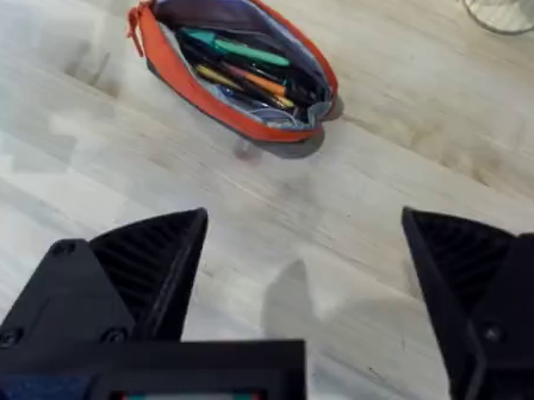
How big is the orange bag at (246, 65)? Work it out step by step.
Real size ~ 20.5 cm
Endpoints: (149, 1), (324, 117)
Size in pixels = sqrt((324 - 149)**2 + (117 - 1)**2) = 210 px
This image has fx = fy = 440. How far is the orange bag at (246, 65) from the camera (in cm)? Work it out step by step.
Depth = focal length * real size / size in pixels = 440 * 20.5 / 210 = 43.0 cm
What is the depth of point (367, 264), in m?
0.438
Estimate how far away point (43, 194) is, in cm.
47.5
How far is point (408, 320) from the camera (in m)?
0.423
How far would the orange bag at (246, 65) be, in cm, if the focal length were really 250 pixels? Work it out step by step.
Depth = focal length * real size / size in pixels = 250 * 20.5 / 210 = 24.4 cm
